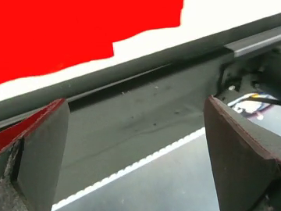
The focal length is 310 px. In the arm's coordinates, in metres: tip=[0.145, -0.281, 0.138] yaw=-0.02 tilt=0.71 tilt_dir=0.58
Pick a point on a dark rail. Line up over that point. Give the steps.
Dark rail: at (141, 106)
Where the gripper would land: (45, 31)
Gap right in the image ≈ 0.098 m
Gap up in the image ≈ -0.117 m
Image right, in the arm's axes = (cos(yaw), sin(yaw)) = (cos(-0.02), sin(-0.02)) = (1.000, -0.020)
Image up, in the arm's axes = (-sin(yaw), cos(yaw)) = (0.020, 1.000)
Move = gap right * image right + gap up * image up = 0.098 * (1.000, -0.020) + (-0.117) * (0.020, 1.000) = (0.096, -0.119) m
Target = tip + move = (0.145, -0.281) + (0.096, -0.119) = (0.241, -0.400) m
Length of the move = sqrt(0.096^2 + (-0.119)^2) = 0.153 m
Lined up before the move (within 0.02 m)? 0.153 >= 0.02, so no
